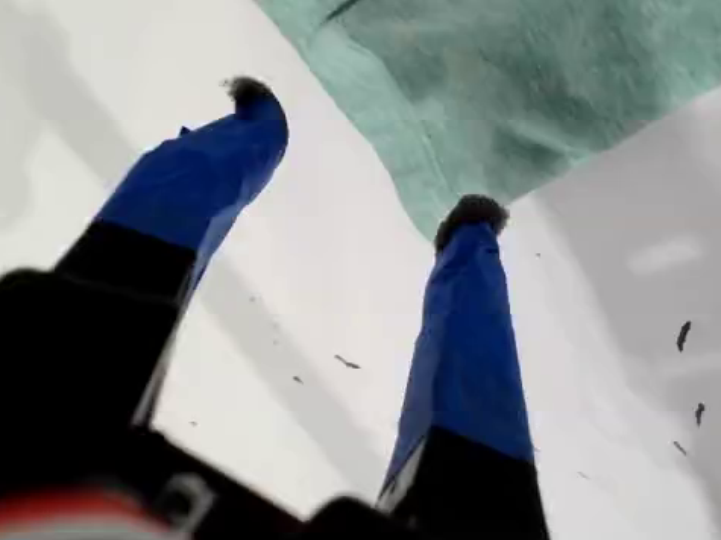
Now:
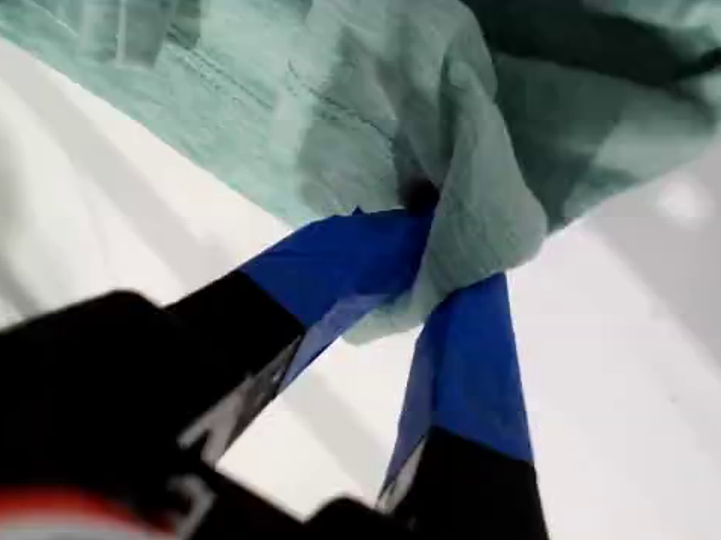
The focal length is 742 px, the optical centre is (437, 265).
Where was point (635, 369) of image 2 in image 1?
[541, 219]
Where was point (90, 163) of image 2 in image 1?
out of view
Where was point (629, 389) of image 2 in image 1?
[530, 237]
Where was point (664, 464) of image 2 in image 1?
[546, 310]
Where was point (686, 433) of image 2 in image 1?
[576, 284]
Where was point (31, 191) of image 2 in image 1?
out of view
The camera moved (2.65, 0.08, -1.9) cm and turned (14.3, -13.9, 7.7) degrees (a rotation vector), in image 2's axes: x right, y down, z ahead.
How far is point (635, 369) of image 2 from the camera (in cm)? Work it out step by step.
Same point in image 1: (541, 219)
Lens distortion: small
With the camera's turn undone = (541, 219) rotated by (-14.3, 13.9, -7.7) degrees = (743, 382)
Shift in x = 743 - 635 = 108 px
Pixels from centre = 743 - 437 = 306 px
Depth = (focal length * move right - pixels from centre * move ahead) / shift = (742 * 2.65 - 306 * (-1.9)) / 108 = (1966.3 - (-581.4)) / 108 = 2547.7 / 108 = 23.6 cm
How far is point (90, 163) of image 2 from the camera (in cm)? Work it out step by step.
Same point in image 1: out of view, so can't triangulate
Depth ~ 34.5 cm
